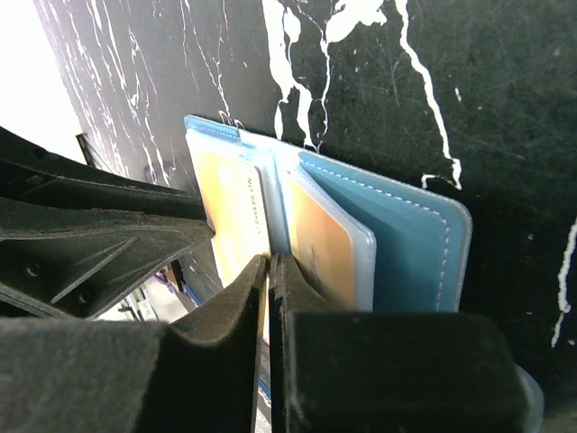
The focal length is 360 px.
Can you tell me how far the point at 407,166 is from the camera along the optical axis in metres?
0.087

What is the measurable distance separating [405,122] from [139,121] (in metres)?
0.243

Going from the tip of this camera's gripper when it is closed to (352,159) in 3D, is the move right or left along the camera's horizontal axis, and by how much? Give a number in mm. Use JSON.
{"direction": "right", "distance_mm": 26}

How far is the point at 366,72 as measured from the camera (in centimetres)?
8.6

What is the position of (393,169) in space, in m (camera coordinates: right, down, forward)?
(0.027, -0.013, 0.091)

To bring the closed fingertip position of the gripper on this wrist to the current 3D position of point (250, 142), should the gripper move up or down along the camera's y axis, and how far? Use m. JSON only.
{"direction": "up", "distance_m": 0.047}

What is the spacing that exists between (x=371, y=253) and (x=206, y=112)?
114mm

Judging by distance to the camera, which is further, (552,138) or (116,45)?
(116,45)

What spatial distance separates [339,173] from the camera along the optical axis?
0.101 metres

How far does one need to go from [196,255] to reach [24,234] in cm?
16.7

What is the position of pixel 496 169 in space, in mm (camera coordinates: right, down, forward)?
(41, -10, 70)

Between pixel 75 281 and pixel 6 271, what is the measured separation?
0.026m

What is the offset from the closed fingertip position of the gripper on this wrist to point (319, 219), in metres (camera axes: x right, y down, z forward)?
(0.018, -0.017, -0.039)

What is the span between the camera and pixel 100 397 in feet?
0.095

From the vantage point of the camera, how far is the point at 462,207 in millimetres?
72

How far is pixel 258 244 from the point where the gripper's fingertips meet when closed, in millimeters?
8

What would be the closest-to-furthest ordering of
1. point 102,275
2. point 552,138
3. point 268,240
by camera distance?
point 552,138
point 268,240
point 102,275

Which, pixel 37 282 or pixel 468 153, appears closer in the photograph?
pixel 468 153

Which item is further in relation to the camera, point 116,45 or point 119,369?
point 116,45

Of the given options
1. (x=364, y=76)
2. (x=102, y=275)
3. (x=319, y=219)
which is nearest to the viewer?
(x=364, y=76)

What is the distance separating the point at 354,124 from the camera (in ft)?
0.314

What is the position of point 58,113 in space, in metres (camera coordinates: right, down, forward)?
(-0.381, -0.176, 0.579)

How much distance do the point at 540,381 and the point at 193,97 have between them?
0.559 ft

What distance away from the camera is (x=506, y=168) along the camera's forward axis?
0.225 feet

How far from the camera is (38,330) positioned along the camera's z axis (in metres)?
0.032

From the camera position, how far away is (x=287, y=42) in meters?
0.104

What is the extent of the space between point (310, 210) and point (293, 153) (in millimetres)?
21
